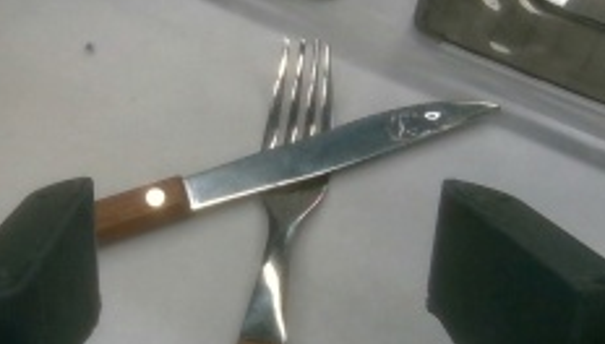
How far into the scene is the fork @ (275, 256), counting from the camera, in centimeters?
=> about 17 cm
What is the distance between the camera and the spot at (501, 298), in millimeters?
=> about 84 mm
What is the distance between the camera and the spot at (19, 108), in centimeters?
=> about 20 cm
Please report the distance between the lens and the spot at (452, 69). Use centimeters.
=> about 22 cm
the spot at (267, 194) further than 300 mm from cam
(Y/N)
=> N
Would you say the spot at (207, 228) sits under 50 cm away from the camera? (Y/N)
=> Y
